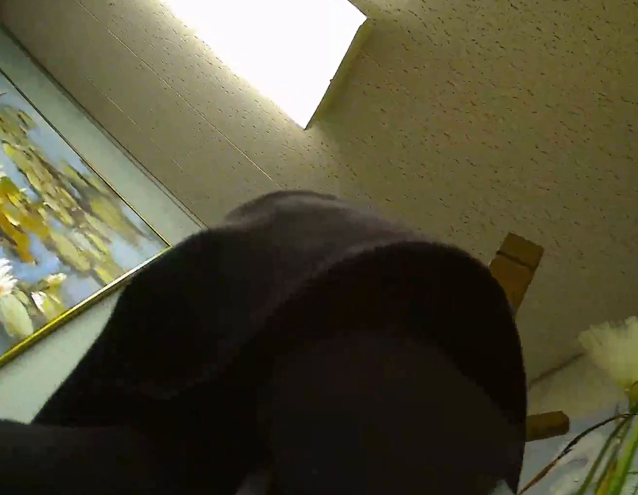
Which is further into the scene, the spot at [22, 332] or the spot at [103, 216]?
[A] the spot at [103, 216]
[B] the spot at [22, 332]
A
Which is further into the scene, the spot at [469, 59] or the spot at [266, 11]?
[A] the spot at [266, 11]
[B] the spot at [469, 59]
A
Which is further into the scene, the spot at [59, 114] or the spot at [363, 17]?
[A] the spot at [363, 17]
[B] the spot at [59, 114]
B
